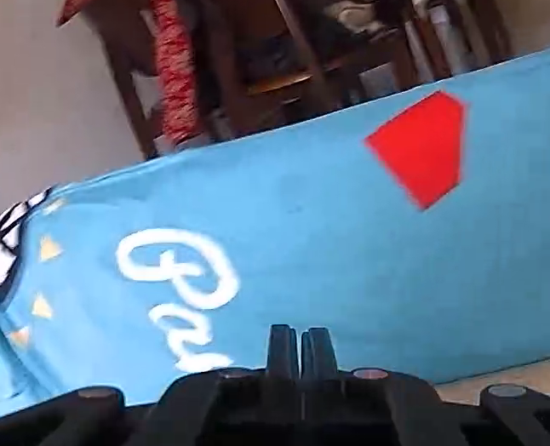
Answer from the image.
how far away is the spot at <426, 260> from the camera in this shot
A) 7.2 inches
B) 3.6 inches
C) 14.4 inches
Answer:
C
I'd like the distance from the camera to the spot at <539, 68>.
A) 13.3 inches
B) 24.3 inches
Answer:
A
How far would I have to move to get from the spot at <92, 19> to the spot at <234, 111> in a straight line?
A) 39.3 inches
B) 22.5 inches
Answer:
B
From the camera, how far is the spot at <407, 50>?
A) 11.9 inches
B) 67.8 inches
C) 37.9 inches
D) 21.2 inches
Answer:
B
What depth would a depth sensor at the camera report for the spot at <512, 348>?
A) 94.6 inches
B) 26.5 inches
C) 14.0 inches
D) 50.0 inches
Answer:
C
